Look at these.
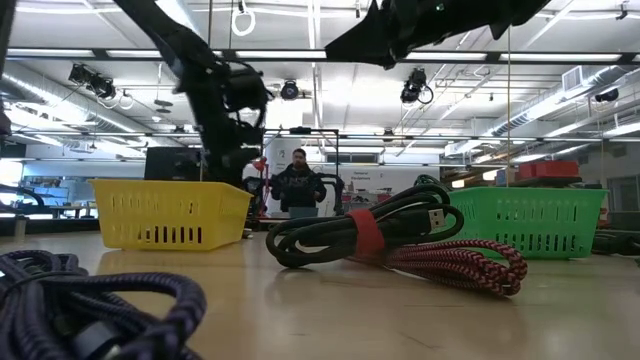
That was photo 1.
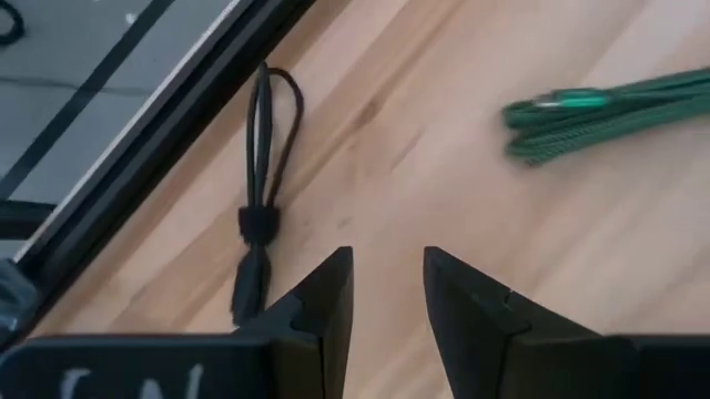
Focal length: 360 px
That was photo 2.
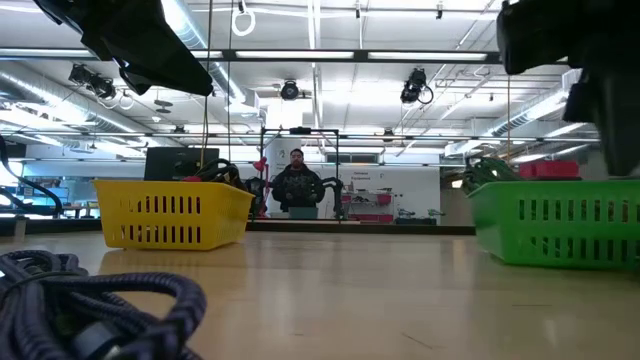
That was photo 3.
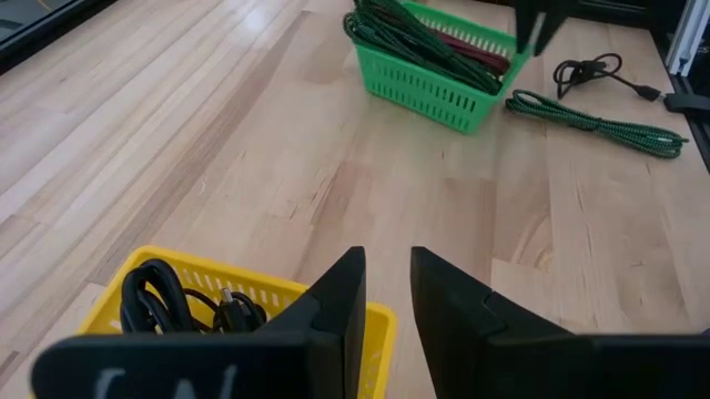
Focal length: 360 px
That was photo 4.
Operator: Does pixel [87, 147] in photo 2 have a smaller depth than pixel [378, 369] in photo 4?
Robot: No.
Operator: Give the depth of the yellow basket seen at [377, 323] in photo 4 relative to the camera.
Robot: About 18.8 cm.
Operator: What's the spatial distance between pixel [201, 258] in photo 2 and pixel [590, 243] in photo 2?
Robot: About 19.0 cm.
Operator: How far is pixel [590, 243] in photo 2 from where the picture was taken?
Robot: About 15.9 cm.
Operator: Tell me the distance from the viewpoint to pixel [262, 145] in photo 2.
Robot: About 17.9 cm.
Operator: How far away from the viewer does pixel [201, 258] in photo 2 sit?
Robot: About 19.0 cm.
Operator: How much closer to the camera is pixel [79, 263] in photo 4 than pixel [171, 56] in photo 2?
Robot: 92.8 cm.
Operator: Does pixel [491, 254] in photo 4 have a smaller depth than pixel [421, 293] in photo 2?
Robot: No.
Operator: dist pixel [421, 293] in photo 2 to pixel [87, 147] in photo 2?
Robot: About 142.7 cm.
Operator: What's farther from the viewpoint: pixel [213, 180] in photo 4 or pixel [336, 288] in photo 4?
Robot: Pixel [213, 180] in photo 4.
